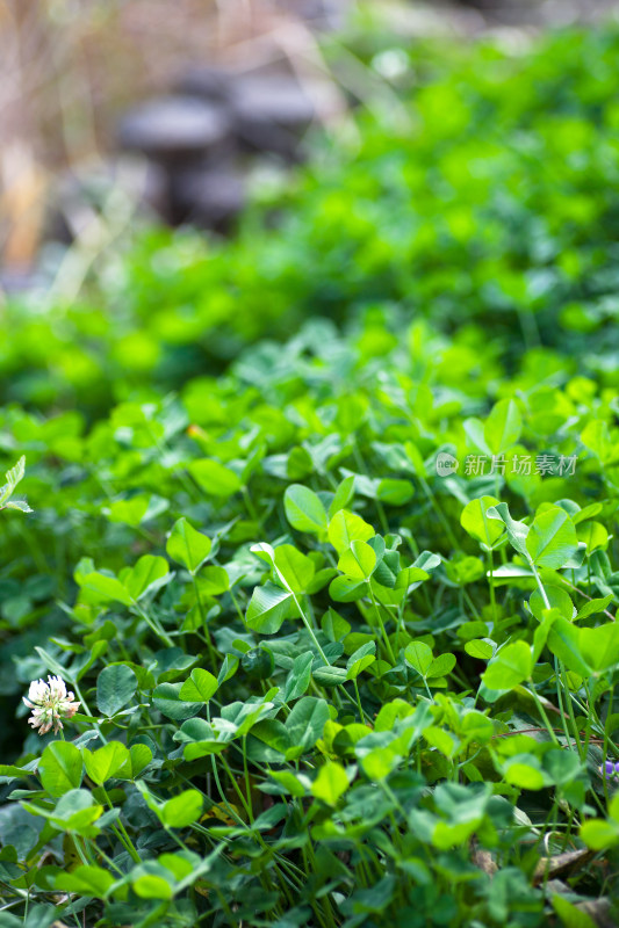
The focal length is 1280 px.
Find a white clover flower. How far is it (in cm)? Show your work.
Location: (50, 704)
Opposite edges: (45, 733), (52, 676)
Size in pixels = sqrt((52 - 45)**2 + (733 - 676)**2) = 57 px
Real size ~ 2.0 cm
Depth = focal length * real size / size in pixels = 1280 * 2.0 / 57 = 44.9 cm
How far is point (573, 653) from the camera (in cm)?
41.1
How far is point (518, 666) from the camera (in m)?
0.408
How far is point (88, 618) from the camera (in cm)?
50.8
